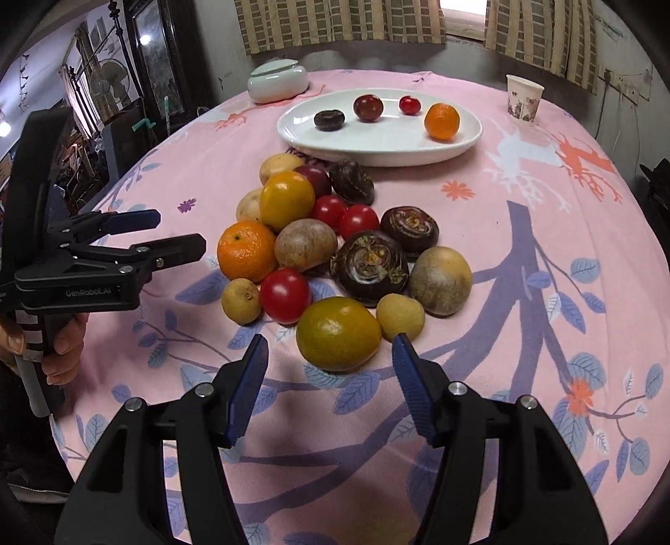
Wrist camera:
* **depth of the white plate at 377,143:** 0.27 meters
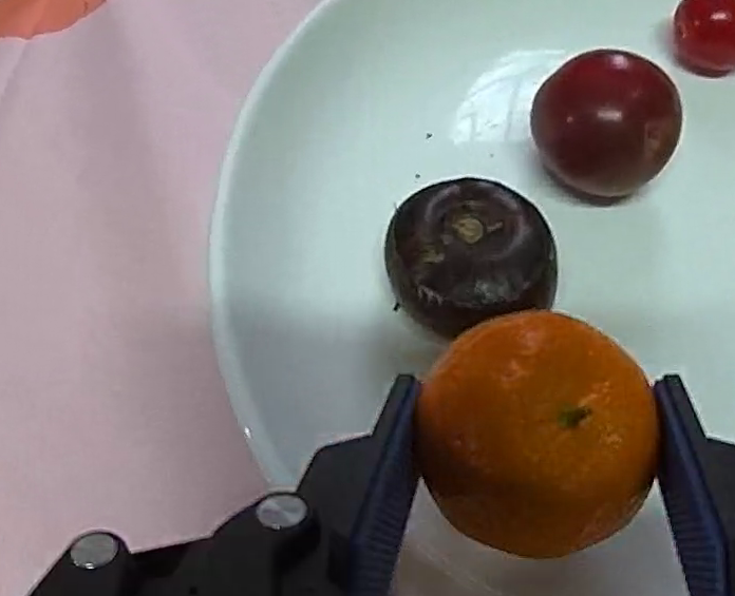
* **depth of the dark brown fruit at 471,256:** 0.15 meters
